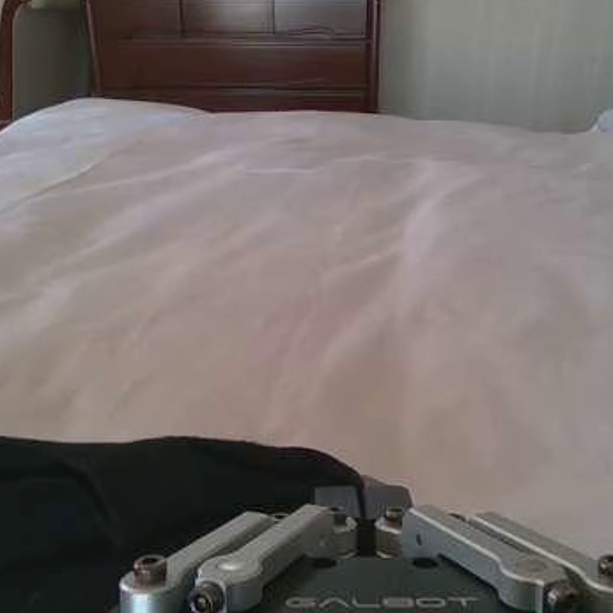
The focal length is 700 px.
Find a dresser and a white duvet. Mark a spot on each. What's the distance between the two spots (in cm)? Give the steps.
Dresser: pixel (218, 41), depth ≈ 259.6 cm
White duvet: pixel (581, 337), depth ≈ 44.5 cm
Offset across the image ≈ 124.1 cm
Depth offset = 259.6 − 44.5 = 215.1 cm
Straight-line distance = √(offset across the image² + depth offset²) = √(124.1² + 215.1²) = 248.3 cm
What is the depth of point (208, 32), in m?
2.585
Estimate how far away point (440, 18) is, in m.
2.916
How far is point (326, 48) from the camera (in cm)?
257.3
